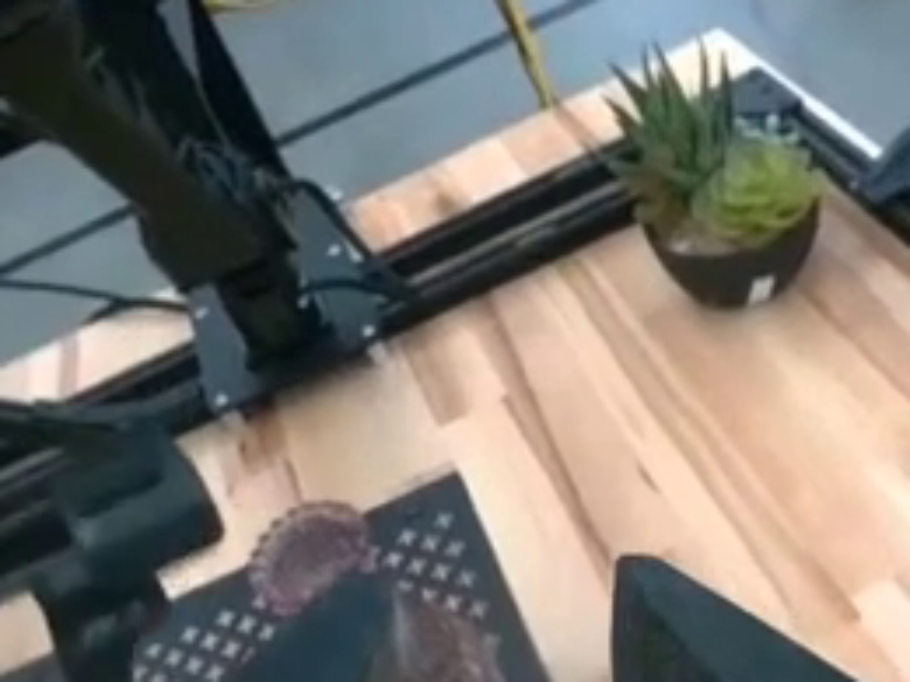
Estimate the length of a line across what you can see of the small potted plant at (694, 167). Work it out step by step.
True span ~ 14.6 cm
Edges: (624, 94), (796, 273)
Span in pixels = sqrt((796 - 624)**2 + (273 - 94)**2) = 248 px
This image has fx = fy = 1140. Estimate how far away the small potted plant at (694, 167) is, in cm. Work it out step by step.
Depth = focal length * true span / span in pixels = 1140 * 14.6 / 248 = 67.1 cm
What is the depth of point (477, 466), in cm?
66.1
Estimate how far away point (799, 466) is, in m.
0.582
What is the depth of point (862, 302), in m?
0.646
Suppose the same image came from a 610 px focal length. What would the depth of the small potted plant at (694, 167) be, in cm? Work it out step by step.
Depth = focal length * true span / span in pixels = 610 * 14.6 / 248 = 35.9 cm
